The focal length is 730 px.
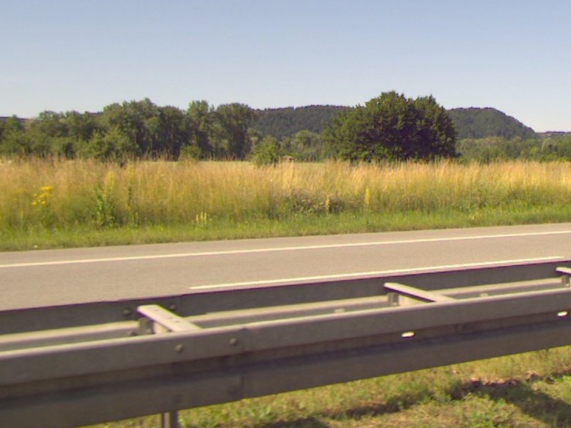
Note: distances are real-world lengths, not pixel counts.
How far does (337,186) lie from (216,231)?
717 centimetres

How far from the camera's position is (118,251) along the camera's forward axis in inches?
477

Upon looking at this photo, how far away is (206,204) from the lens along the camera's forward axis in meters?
20.1

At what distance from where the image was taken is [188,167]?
2157 centimetres

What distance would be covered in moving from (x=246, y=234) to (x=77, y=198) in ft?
19.6

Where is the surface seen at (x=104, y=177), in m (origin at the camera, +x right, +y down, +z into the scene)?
(-4.39, -0.90, 18.71)

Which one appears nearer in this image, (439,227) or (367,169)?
(439,227)

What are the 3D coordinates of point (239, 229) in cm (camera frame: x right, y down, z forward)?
(-95, 30, 1607)

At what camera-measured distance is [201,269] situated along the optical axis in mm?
9702

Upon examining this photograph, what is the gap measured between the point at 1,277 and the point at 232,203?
1099 centimetres

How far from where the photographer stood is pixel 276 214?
2014cm

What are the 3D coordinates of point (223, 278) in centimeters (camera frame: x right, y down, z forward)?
(-74, 74, 928)

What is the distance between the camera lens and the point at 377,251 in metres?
11.5

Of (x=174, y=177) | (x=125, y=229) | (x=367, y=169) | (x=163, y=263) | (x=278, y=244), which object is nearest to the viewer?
(x=163, y=263)

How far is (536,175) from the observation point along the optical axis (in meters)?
25.4

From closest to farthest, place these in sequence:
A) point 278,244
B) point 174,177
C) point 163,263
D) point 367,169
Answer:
1. point 163,263
2. point 278,244
3. point 174,177
4. point 367,169

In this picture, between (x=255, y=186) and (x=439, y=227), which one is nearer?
(x=439, y=227)

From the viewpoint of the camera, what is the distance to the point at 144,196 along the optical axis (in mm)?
19797

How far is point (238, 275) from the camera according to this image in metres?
9.21

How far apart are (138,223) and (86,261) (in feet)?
25.9

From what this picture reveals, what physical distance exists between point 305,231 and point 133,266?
18.4ft

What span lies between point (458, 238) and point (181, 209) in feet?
29.1

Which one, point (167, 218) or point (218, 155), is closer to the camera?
point (167, 218)
